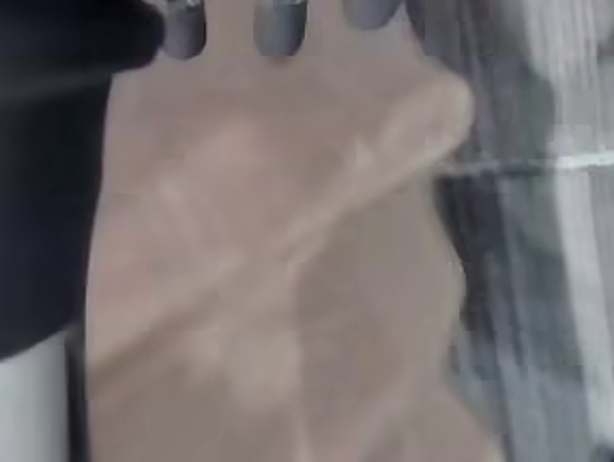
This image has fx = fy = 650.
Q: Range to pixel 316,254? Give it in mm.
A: 388 mm
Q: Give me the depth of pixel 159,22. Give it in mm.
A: 66 mm
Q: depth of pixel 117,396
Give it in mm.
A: 255 mm
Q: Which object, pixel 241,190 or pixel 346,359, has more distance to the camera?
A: pixel 346,359
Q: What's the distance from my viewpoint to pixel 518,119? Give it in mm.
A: 627 mm
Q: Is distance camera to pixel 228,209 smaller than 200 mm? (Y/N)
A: N
